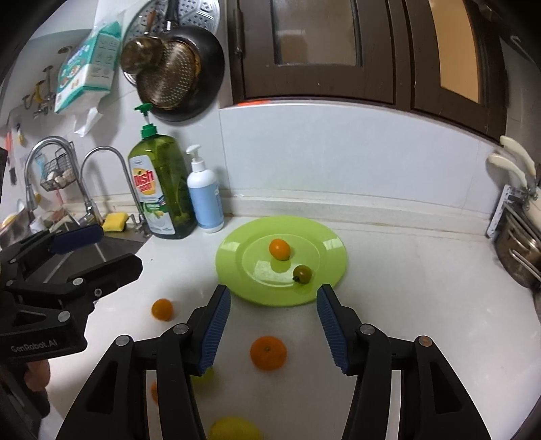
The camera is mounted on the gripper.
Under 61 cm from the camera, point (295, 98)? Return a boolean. true
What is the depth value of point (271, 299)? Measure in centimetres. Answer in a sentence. It's about 27.8 cm away.
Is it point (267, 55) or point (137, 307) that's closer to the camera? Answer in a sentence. Point (137, 307) is closer.
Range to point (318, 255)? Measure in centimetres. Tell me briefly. 35.7 cm or so.
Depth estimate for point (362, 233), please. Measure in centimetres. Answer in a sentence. The camera is 41.5 cm from point (362, 233).
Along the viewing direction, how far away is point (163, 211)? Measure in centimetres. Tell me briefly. Close to 38.4 cm.
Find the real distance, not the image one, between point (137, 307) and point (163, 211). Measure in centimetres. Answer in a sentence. My estimate is 19.8 cm.
